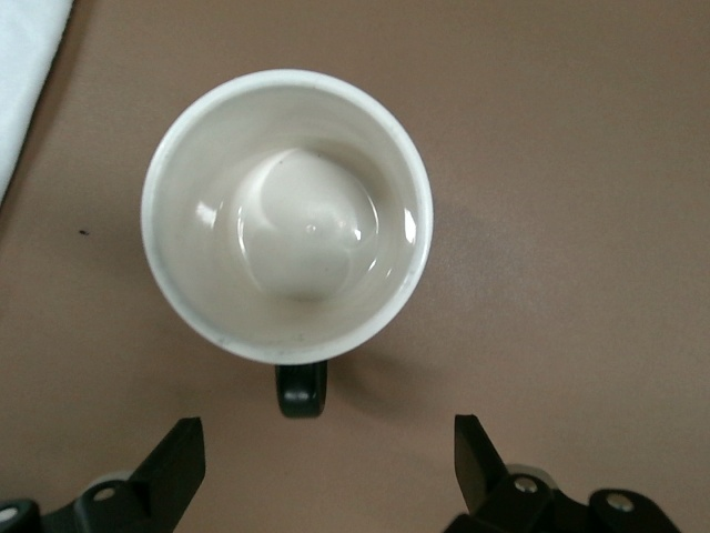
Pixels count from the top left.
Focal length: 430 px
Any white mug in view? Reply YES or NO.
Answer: YES
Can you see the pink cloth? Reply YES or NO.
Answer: NO
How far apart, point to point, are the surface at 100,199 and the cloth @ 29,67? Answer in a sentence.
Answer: A string stretched from the surface at 100,199 to the cloth @ 29,67 would measure 7.1 centimeters.
